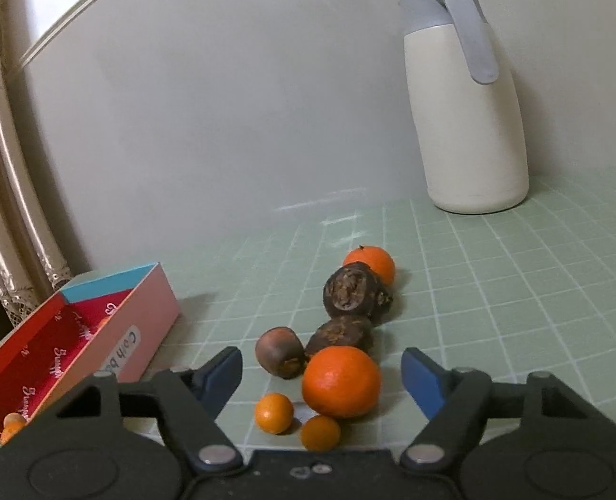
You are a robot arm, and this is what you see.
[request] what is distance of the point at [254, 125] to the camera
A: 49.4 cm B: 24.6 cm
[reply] A
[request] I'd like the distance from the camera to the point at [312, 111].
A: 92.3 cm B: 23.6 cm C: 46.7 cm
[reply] C
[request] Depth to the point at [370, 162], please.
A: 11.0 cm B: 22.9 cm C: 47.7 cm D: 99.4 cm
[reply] C
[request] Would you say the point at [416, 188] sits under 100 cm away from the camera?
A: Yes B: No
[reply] A
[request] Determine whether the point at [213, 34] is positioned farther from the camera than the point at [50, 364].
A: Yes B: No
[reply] A
